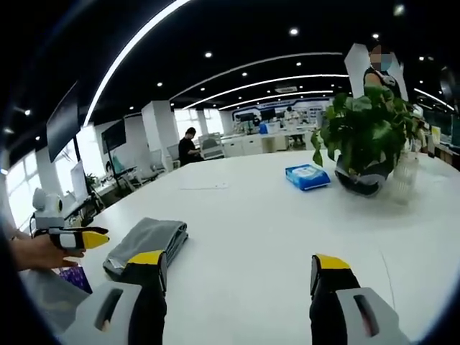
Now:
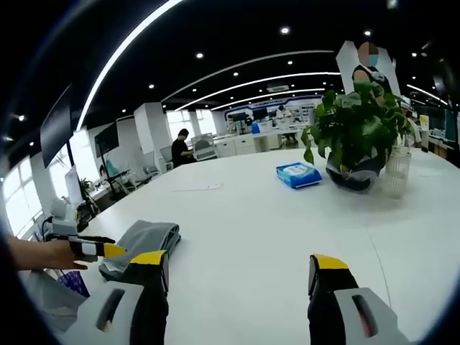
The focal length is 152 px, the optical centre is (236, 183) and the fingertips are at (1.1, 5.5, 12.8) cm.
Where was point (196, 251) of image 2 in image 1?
[201, 250]
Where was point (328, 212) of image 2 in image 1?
[336, 215]
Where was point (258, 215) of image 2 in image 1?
[266, 216]
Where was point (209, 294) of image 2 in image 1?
[215, 294]
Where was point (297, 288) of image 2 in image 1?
[299, 289]
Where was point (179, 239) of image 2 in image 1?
[186, 238]
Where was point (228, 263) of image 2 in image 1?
[235, 263]
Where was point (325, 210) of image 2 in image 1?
[333, 213]
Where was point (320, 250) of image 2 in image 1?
[323, 251]
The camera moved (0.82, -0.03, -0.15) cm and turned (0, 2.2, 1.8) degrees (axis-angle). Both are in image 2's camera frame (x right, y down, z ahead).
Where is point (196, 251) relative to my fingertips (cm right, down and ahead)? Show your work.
Match in image 1: (201, 250)
Lens distortion: small
With the camera's turn undone = (201, 250) rotated by (0, -2.2, -1.8) degrees = (197, 252)
Disparity in x = 197 - 196 = 1 px, too small to triangulate
Depth by eye ≈ 28.0 cm
Right of the camera ≈ -8.1 cm
Down from the camera ≈ 13.8 cm
Offset = (right, down, depth) - fingertips = (-8.1, 13.8, 28.0) - (1.1, 5.5, 12.8) = (-9.2, 8.3, 15.2) cm
If I closed now, would that point be between the fingertips? no
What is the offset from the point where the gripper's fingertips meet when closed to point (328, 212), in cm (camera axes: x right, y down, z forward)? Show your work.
Match in image 1: (336, 215)
Lens distortion: too large to triangulate
Depth by eye ≈ 29.7 cm
Right of the camera ≈ 21.1 cm
Down from the camera ≈ 6.5 cm
Offset = (right, down, depth) - fingertips = (21.1, 6.5, 29.7) - (1.1, 5.5, 12.8) = (20.0, 1.0, 16.9) cm
If I closed now, would that point be between the fingertips? no
